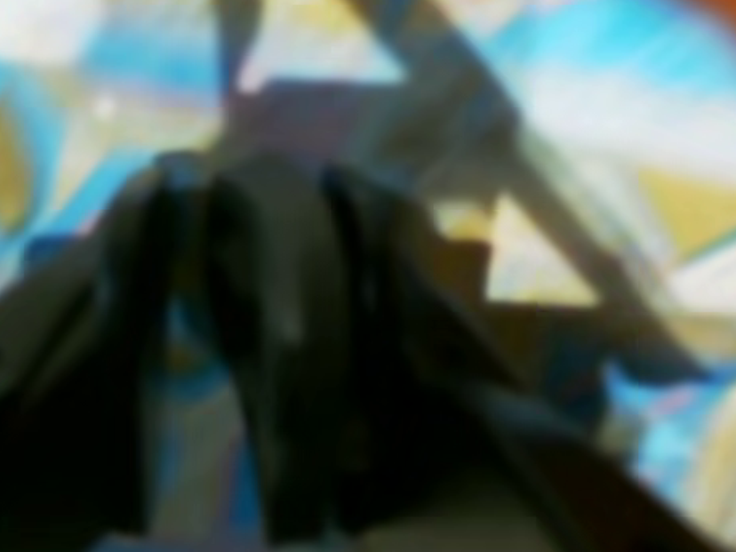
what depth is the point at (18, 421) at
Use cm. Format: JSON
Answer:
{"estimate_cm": 7.7}
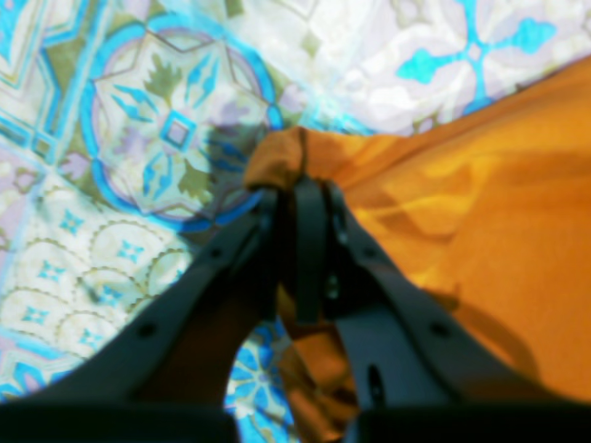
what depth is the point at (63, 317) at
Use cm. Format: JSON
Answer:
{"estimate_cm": 17.2}
